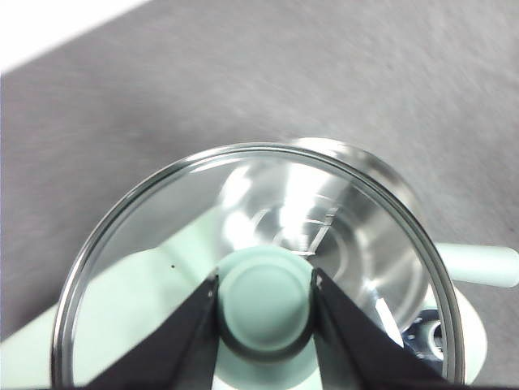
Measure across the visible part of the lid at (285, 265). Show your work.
Real size ≈ 15.3 cm
Endpoints: (74, 265), (443, 265)
Size in pixels = 443 − 74 = 369 px
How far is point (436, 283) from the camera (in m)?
0.155
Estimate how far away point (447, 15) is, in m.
0.543
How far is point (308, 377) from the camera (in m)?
0.116
